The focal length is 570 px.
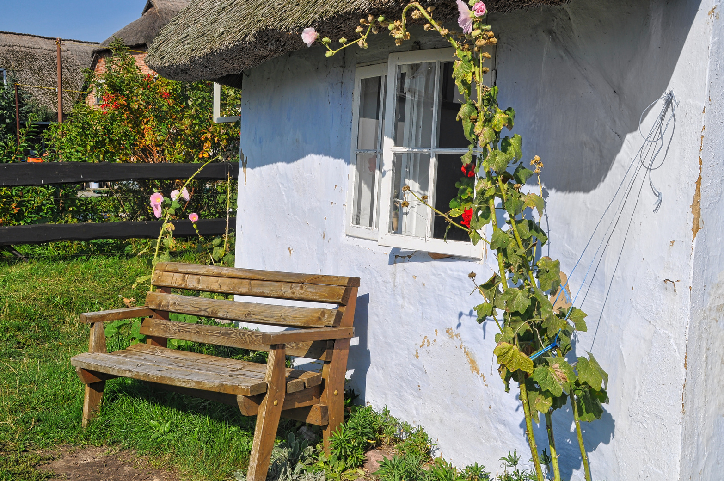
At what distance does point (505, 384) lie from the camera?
2.38 metres

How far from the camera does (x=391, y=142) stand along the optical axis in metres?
3.11

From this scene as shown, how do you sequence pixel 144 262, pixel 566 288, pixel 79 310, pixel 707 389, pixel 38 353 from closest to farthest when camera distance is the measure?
pixel 707 389 < pixel 566 288 < pixel 38 353 < pixel 79 310 < pixel 144 262

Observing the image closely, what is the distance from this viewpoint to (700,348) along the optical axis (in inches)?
73.3

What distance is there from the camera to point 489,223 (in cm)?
259

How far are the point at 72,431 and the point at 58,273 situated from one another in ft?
10.4

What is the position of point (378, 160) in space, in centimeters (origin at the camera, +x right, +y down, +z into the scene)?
(10, -47, 336)

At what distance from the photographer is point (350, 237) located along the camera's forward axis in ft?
11.5

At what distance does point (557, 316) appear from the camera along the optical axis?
2.04m

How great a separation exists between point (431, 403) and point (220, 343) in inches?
47.6

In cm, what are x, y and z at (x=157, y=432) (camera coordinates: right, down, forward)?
(-113, 106, 318)

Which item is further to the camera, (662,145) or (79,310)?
(79,310)

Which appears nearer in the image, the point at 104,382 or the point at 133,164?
the point at 104,382

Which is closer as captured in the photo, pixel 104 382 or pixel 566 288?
pixel 566 288

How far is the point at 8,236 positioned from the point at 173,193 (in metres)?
2.60

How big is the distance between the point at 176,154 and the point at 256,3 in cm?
447

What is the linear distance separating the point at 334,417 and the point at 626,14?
2.27 meters

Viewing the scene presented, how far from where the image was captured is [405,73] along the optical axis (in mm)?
3096

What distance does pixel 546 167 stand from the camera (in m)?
2.38

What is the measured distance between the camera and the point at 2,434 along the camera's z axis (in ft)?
10.3

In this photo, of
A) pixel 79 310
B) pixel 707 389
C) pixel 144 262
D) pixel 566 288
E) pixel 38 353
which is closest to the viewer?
pixel 707 389

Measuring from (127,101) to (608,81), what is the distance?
712cm

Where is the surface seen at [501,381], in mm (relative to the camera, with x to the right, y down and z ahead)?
(630, 638, 2577)
